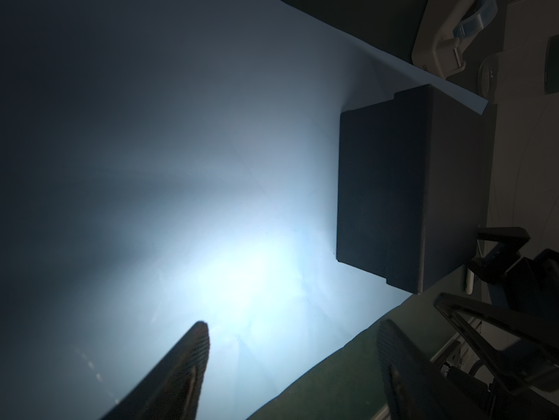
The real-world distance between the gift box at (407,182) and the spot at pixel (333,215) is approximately 6.7 centimetres.
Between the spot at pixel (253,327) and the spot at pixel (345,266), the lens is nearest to the spot at pixel (253,327).
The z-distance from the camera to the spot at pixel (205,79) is 13.0 centimetres.
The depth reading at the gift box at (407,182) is 15.3 centimetres.
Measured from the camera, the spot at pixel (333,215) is 20.3 centimetres away.
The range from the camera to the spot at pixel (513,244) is 21.9 centimetres.
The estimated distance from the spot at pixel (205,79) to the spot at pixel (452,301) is 23.3 centimetres.
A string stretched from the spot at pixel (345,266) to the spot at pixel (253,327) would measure 10.0 centimetres.
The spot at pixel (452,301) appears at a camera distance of 18.4 centimetres.
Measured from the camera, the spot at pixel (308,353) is 20.3 centimetres away.
